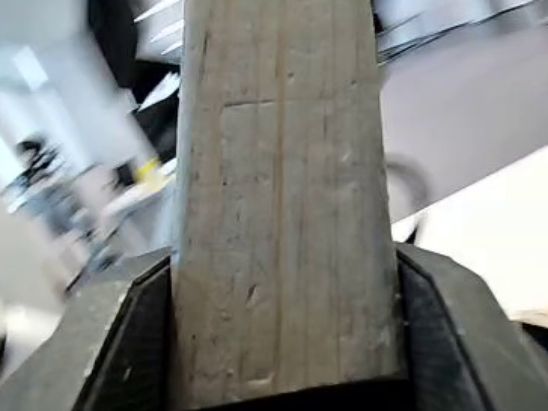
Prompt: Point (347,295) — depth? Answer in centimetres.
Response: Point (347,295) sits about 7.7 centimetres away.

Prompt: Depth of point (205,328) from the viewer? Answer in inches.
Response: Looks like 3.1 inches.

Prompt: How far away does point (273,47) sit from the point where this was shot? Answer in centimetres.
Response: I'd say 9.5 centimetres.

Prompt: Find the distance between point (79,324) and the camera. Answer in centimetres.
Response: It's about 6.6 centimetres away.

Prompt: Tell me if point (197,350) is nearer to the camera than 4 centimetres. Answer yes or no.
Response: no

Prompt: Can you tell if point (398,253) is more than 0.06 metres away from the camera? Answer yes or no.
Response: yes

